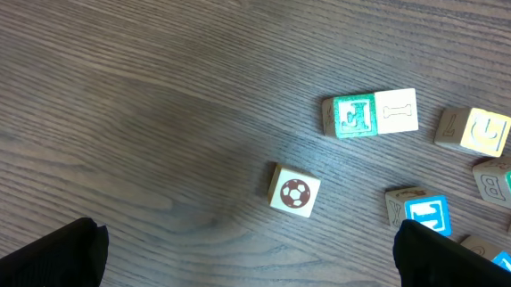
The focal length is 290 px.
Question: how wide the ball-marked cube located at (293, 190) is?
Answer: Approximately 3.3 centimetres

